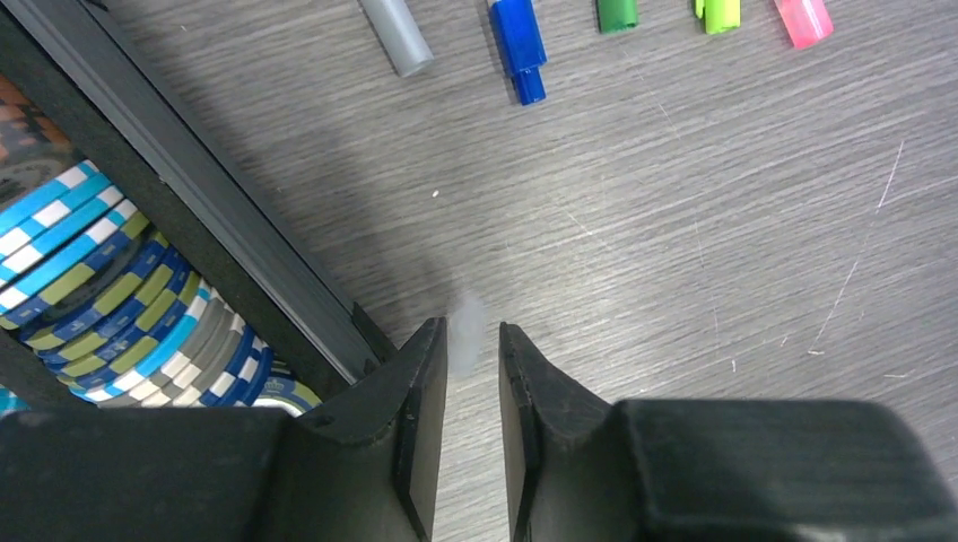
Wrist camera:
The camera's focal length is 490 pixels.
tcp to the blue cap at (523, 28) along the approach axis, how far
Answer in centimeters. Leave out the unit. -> 7.6
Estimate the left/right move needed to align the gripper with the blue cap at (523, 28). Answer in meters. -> 0.017 to the right
